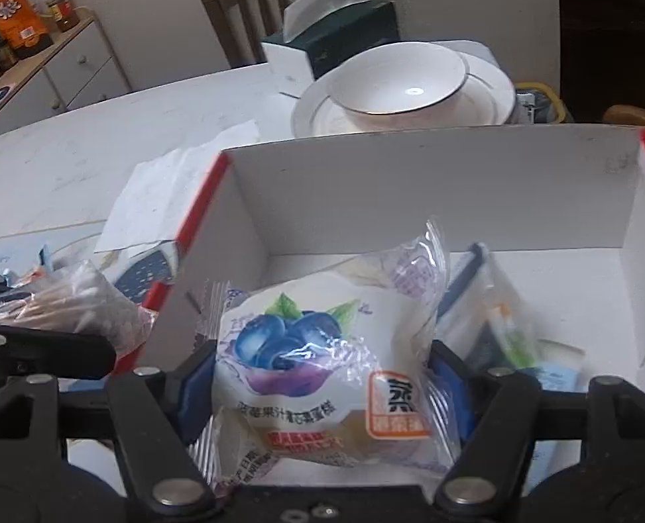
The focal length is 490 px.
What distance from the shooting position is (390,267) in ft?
0.426

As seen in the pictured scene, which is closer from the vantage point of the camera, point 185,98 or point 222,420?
point 222,420

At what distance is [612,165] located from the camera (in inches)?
10.60

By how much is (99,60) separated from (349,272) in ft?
4.760

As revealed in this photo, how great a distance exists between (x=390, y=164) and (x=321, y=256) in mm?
107

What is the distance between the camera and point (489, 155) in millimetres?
290

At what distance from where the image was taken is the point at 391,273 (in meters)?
0.128

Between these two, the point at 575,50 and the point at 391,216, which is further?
the point at 575,50

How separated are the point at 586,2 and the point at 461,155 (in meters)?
2.647

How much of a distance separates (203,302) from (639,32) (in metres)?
2.574

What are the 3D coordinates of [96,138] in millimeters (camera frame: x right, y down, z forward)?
(-336, -179, 663)

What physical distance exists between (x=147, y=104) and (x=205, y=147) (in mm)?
218

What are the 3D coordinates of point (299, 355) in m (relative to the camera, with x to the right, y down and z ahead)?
(-0.005, 0.023, 0.117)

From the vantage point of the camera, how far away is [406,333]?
0.118 meters

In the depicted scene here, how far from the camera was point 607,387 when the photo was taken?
0.268 feet

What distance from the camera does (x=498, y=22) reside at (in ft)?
3.830

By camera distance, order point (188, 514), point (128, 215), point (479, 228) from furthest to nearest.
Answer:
point (128, 215)
point (479, 228)
point (188, 514)

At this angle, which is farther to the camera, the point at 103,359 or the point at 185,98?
the point at 185,98

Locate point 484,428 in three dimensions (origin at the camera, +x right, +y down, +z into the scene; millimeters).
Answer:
(26, 27, 74)

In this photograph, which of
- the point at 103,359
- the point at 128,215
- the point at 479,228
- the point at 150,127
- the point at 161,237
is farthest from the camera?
the point at 150,127

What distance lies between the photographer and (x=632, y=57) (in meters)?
1.774

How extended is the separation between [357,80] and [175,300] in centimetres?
25.7

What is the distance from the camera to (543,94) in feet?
4.100
